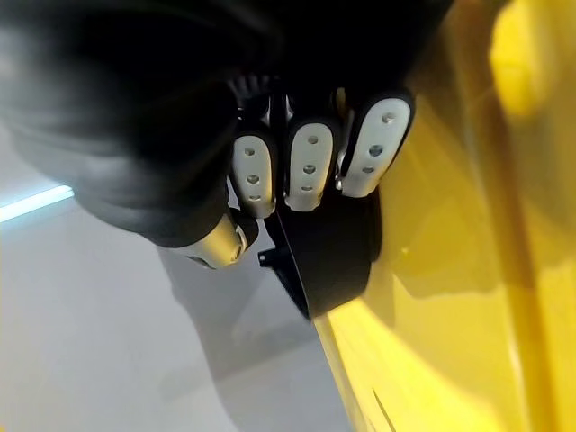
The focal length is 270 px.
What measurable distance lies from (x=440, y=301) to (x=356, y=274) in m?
0.053

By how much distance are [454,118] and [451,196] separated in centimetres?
3.6

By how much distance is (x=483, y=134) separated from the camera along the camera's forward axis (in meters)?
0.103

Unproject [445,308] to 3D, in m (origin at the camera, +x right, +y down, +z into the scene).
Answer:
(0.099, 0.049, 0.164)

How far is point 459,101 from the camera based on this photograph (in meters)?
0.107

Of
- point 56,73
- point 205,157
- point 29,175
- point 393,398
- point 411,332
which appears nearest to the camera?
point 56,73

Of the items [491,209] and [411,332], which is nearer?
[491,209]

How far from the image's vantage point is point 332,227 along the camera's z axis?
157 mm

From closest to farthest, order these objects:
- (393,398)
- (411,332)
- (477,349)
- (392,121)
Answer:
(392,121) < (477,349) < (411,332) < (393,398)

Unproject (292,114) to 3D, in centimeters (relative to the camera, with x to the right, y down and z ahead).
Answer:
(0.4, -3.7, 9.0)

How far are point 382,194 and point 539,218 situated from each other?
3.71 inches

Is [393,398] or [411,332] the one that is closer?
[411,332]

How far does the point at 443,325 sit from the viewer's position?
172 mm

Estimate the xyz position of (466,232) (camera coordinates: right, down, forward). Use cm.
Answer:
(8.7, 0.3, 12.7)

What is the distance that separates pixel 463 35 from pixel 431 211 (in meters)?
0.079

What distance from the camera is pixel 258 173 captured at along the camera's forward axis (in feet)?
0.336

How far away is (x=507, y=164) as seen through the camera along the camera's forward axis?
0.327 ft

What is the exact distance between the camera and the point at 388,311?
243 mm

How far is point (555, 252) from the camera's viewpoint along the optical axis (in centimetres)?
9.4

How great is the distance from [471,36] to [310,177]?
0.072 m

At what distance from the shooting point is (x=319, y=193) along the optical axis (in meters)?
0.118
